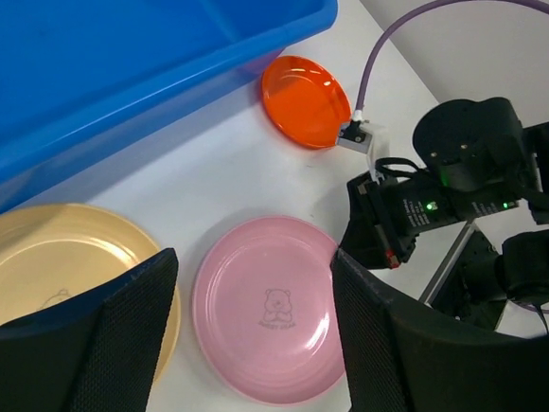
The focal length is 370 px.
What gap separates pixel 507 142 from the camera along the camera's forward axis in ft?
0.89

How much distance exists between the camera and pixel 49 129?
23.3cm

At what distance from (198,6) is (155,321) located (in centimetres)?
51.4

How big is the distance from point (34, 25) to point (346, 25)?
19.63 inches

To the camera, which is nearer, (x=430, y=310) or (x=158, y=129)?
(x=430, y=310)

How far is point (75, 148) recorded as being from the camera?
0.25 metres

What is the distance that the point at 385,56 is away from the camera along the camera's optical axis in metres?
0.70

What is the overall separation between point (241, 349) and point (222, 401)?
53mm

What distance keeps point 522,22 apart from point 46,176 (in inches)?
28.04

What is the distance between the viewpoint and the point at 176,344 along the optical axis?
0.36 metres

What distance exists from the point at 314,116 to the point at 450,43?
0.34 m

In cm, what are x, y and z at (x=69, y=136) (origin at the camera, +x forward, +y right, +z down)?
(23.8, -13.3, -4.5)

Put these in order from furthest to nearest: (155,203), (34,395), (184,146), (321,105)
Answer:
(321,105), (184,146), (155,203), (34,395)

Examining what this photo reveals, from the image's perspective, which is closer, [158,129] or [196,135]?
[158,129]

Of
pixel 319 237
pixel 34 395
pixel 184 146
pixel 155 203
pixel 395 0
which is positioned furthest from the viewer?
pixel 395 0

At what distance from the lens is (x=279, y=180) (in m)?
0.49

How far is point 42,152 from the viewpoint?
0.23m

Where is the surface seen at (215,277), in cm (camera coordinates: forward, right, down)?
(40.1, -6.4, 7.7)

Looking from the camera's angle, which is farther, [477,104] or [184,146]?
[184,146]

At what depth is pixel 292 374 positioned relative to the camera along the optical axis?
405 millimetres

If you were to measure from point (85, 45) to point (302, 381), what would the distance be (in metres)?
0.45

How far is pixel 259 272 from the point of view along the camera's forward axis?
428 millimetres

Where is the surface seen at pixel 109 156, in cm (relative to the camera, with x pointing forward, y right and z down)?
(39.1, -17.5, -5.2)
